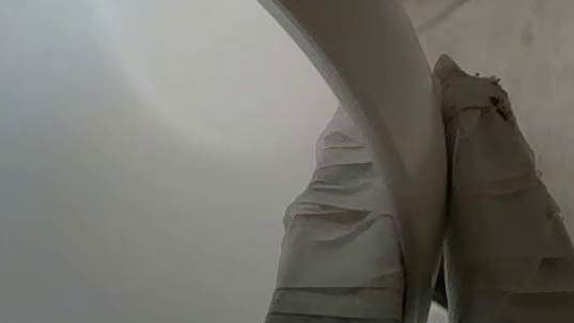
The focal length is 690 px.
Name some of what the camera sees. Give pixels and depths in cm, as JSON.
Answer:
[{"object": "dish", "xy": [30, 95], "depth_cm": 18.9}]

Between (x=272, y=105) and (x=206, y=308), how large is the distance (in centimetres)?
5.8

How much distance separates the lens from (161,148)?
0.655ft

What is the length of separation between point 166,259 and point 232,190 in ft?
0.088

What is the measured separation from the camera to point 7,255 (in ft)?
0.633

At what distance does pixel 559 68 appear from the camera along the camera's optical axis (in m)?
0.588

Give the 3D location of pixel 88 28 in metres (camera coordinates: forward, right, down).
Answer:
(0.184, -0.051, -0.035)

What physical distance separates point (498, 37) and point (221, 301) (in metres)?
0.486

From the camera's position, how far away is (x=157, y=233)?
19.9 cm

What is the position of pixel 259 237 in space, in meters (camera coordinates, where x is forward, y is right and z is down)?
(0.194, -0.007, 0.021)

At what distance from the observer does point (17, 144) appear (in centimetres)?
19.1

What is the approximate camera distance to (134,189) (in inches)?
7.91

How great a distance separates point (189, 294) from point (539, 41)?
49.1 centimetres

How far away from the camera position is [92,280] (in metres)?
0.196

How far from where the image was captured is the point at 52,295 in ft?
0.636
